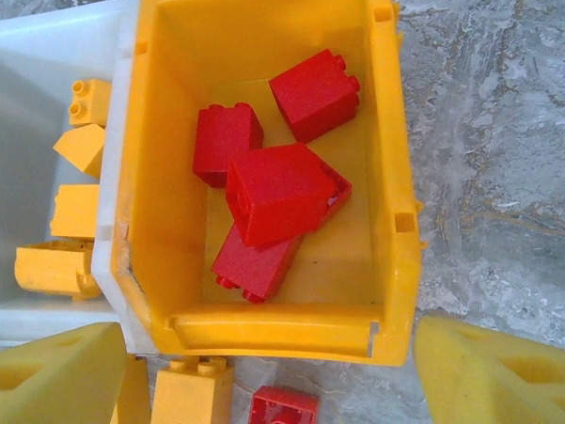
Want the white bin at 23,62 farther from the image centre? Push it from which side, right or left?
Right
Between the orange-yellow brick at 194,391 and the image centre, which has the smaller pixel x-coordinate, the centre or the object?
The object
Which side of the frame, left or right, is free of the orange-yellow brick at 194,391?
Right
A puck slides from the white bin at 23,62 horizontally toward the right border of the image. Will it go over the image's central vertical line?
Yes
